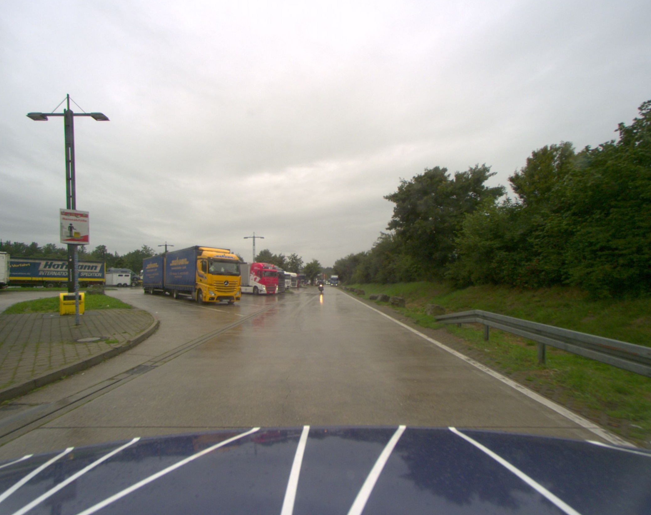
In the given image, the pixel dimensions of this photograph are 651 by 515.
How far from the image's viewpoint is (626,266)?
760 cm

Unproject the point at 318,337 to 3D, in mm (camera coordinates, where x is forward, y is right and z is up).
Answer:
(8250, -226, -2385)

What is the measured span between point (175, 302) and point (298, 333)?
50.8 ft

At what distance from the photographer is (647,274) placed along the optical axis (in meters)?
7.29

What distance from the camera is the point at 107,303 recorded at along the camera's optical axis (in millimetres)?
15676

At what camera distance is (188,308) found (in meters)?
16.4

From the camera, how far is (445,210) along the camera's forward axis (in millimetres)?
19042

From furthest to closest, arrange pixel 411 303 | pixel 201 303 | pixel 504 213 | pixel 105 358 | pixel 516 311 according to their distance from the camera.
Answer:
pixel 411 303
pixel 201 303
pixel 504 213
pixel 516 311
pixel 105 358

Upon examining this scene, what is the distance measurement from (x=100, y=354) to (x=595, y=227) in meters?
13.6

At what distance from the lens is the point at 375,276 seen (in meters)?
40.1

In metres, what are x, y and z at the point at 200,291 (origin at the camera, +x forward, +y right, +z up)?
(19.05, -8.76, -2.36)

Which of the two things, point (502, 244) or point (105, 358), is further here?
point (502, 244)

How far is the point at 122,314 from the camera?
11.6 m

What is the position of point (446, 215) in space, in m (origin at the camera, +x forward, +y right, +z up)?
(19.17, 7.68, 2.60)

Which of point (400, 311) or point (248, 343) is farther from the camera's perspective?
point (400, 311)

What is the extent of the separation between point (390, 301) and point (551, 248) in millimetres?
11761

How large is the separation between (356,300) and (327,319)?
11190 mm

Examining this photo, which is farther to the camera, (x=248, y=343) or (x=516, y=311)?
(x=516, y=311)

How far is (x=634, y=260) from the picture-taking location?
7333mm

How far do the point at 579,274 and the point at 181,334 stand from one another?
12039 mm

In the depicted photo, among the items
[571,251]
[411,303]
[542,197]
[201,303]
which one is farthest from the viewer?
[411,303]

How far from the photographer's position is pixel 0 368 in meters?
4.59

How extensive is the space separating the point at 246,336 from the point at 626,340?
9245mm
